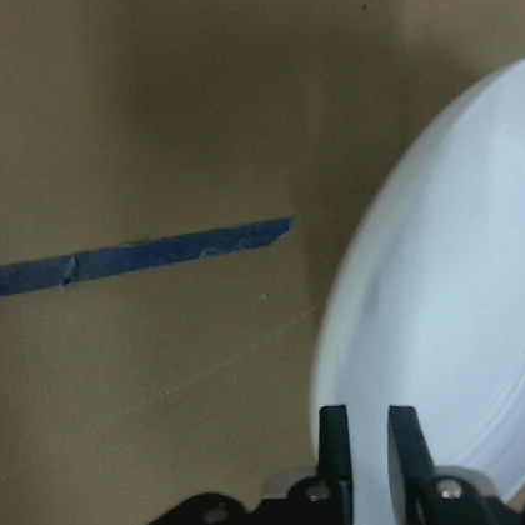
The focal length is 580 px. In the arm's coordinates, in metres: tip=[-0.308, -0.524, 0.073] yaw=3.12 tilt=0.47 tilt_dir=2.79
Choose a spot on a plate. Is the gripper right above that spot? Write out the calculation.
Plate: at (466, 315)
Where the gripper would land: (269, 337)
Offset right in the image: about 0.091 m
Offset up in the image: about -0.006 m (measured in the arm's xy plane; from this camera angle, the point appears above the landing spot)
Image right, in the arm's axes = (cos(yaw), sin(yaw)) = (cos(3.12), sin(3.12)) = (-1.000, 0.022)
Image up, in the arm's axes = (-sin(yaw), cos(yaw)) = (-0.022, -1.000)
Move = offset right * image right + offset up * image up = 0.091 * (-1.000, 0.022) + (-0.006) * (-0.022, -1.000) = (-0.091, 0.008) m
Goal = tip + move = (-0.308, -0.524) + (-0.091, 0.008) = (-0.399, -0.516) m
Length of the move = sqrt((-0.091)^2 + 0.008^2) = 0.091 m
Lined up (within 0.02 m)? 0.091 >= 0.02, so no
